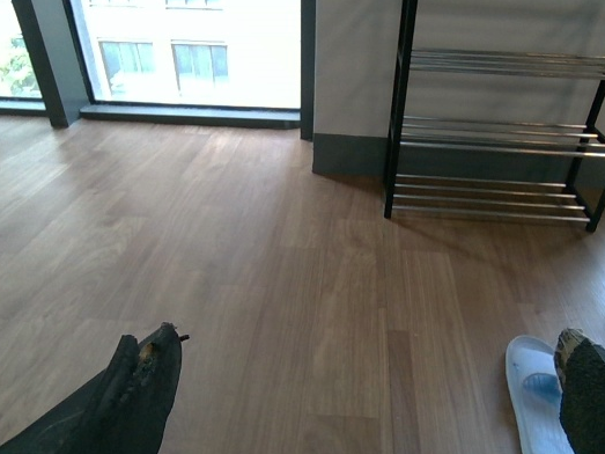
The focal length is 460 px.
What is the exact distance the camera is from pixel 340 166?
130.1 centimetres

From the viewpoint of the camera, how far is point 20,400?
66.2cm

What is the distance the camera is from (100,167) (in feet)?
4.558

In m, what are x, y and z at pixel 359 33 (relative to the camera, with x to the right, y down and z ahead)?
(0.136, -0.463, 1.110)

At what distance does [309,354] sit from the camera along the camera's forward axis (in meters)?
0.726

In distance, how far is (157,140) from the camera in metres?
1.578

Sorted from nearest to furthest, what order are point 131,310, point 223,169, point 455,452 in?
point 455,452 → point 131,310 → point 223,169

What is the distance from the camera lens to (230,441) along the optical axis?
0.609 meters

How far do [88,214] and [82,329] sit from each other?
0.438m

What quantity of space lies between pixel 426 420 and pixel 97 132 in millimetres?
1508

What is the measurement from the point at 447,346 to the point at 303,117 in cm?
100.1

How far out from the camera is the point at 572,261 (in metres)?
0.925

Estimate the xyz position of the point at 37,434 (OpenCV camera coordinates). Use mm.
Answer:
(-38, 30, 67)

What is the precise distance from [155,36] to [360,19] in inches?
39.21

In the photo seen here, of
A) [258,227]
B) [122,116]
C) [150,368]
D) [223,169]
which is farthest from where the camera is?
[122,116]

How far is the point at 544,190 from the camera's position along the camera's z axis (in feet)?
4.012

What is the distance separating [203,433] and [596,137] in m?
1.147

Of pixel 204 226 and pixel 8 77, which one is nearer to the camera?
pixel 204 226

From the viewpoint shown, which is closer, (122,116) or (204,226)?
(204,226)

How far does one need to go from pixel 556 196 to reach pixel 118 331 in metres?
1.064

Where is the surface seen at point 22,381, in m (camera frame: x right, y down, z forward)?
(-0.416, 0.230, 0.690)

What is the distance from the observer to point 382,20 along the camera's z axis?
3.551 ft

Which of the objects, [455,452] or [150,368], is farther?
[455,452]
